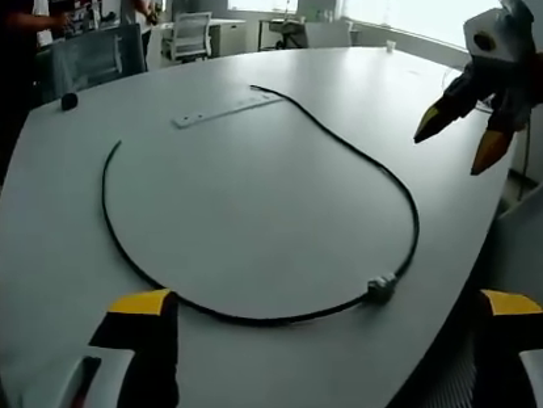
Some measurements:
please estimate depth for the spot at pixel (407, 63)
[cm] approximately 134.4 centimeters
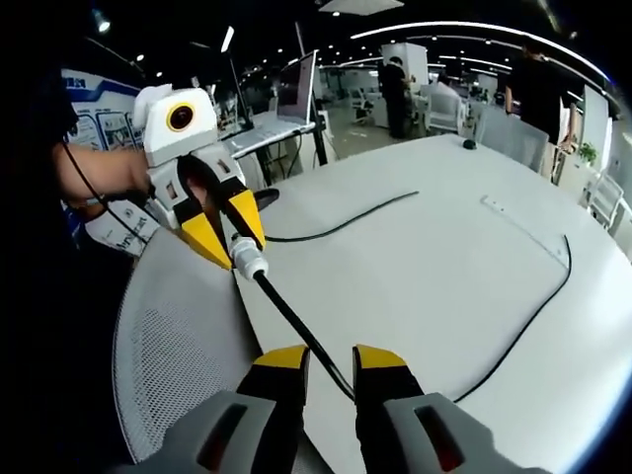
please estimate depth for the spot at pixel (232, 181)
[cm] approximately 15.7 centimeters
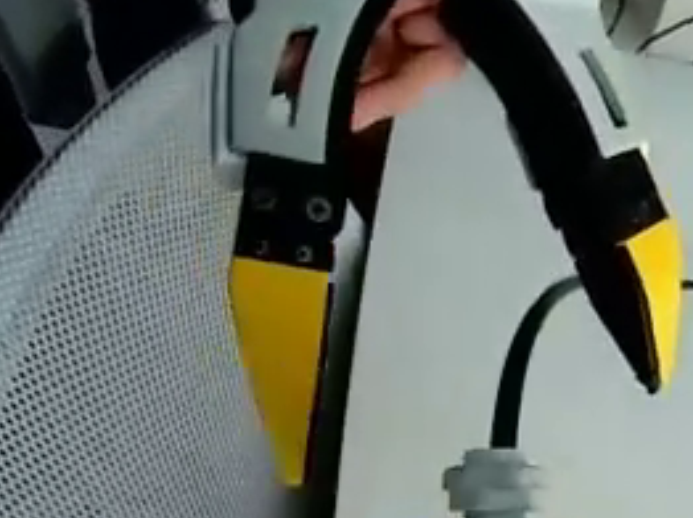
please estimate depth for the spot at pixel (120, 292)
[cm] approximately 22.6 centimeters
